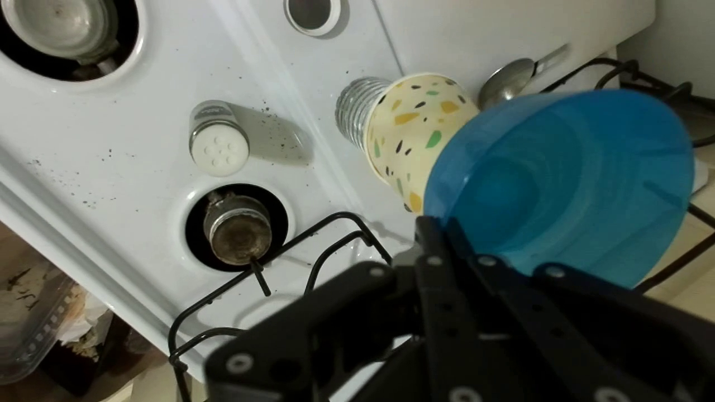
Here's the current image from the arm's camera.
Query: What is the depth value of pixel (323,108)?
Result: Roughly 37.6 cm.
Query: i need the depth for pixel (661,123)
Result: Roughly 16.5 cm.
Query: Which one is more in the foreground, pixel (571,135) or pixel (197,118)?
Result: Pixel (571,135).
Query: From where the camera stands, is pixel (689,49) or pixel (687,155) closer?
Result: Pixel (687,155).
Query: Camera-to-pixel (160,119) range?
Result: Roughly 35.2 cm.
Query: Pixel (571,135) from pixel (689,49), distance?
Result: Roughly 37.6 cm.
